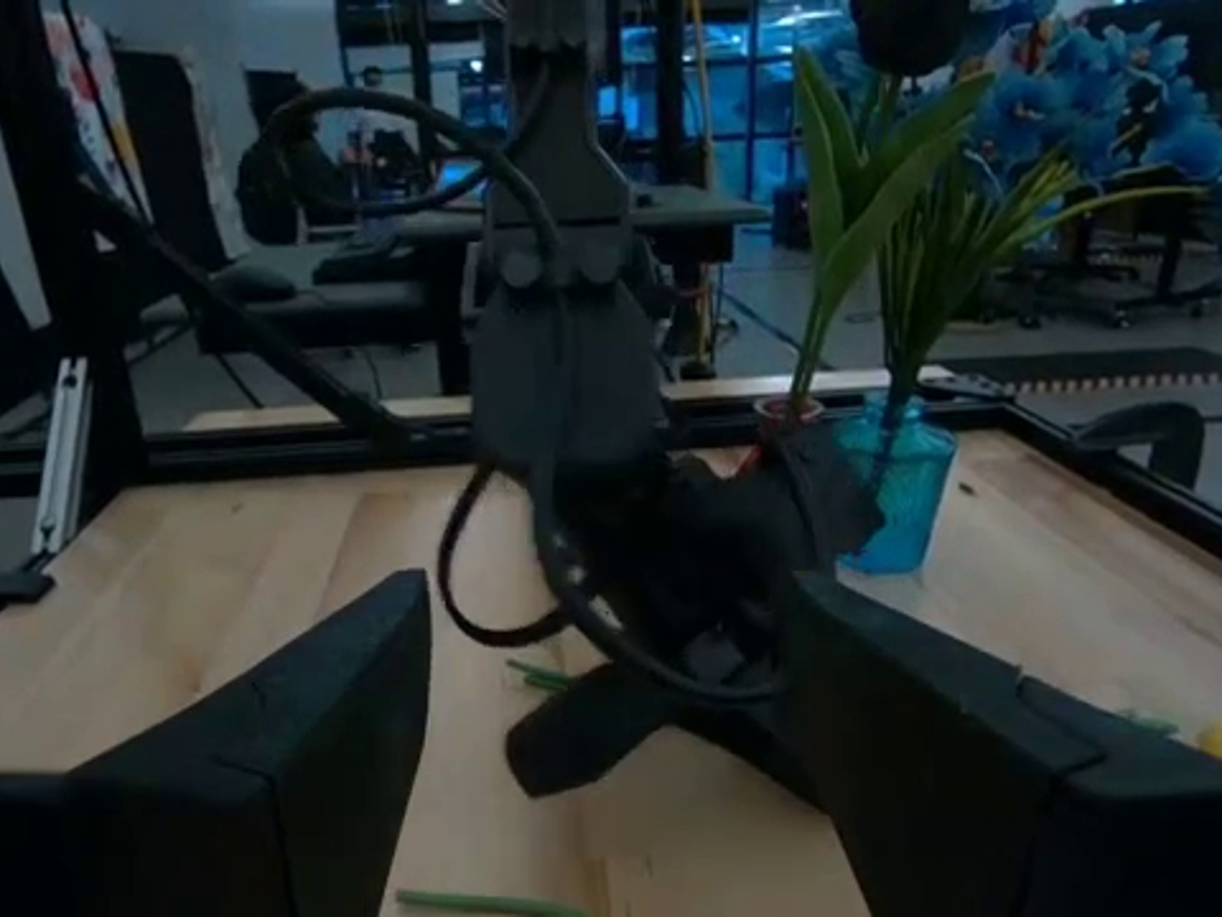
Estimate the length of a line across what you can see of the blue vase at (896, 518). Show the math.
True span: about 8.6 cm
Edges: (896, 424), (896, 571)
Span in pixels = 571 - 424 = 147 px
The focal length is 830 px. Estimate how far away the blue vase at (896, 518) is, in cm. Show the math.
Distance from the camera = focal length * true span / span in pixels = 830 * 8.6 / 147 = 48.6 cm
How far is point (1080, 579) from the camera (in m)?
0.461
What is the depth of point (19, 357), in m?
3.453
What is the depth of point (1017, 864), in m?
0.061
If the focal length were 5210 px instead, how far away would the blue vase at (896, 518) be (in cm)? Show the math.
Distance from the camera = focal length * true span / span in pixels = 5210 * 8.6 / 147 = 304.8 cm
